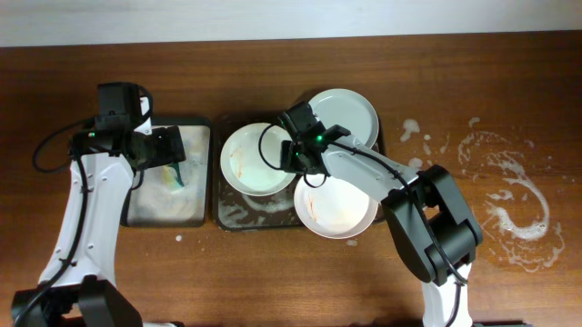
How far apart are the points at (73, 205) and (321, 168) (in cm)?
38.0
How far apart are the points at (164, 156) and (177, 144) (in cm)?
3.6
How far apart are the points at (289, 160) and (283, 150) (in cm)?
2.4
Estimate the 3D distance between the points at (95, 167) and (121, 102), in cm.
13.2
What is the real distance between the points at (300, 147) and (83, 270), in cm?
47.6
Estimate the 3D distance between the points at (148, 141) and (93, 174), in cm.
18.6
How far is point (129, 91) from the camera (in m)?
0.631
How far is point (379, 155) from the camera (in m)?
0.597
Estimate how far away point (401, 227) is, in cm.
50.0
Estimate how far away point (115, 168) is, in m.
0.521
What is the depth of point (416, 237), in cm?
50.1
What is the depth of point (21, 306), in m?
0.402
